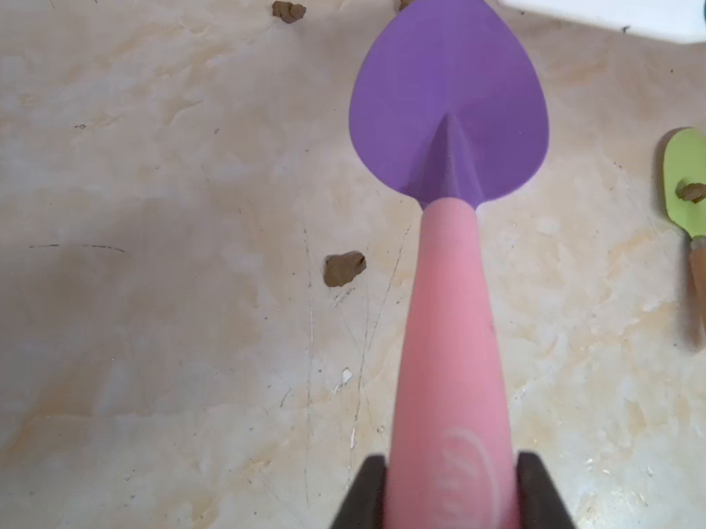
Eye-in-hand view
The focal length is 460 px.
Prompt: What's the range from the camera to the hand trowel at x=447, y=98? Roughly is fine.
Response: Roughly 15 centimetres

Prompt: does the camera sit more than 39 centimetres from the spot at pixel x=687, y=516
True or false?
Response: False

Prompt: distance from camera to the spot at pixel x=454, y=127? Roughly is fine.
Response: Roughly 14 centimetres

Prompt: which is deeper the spot at pixel x=270, y=100 or the spot at pixel x=527, y=126
Response: The spot at pixel x=270, y=100

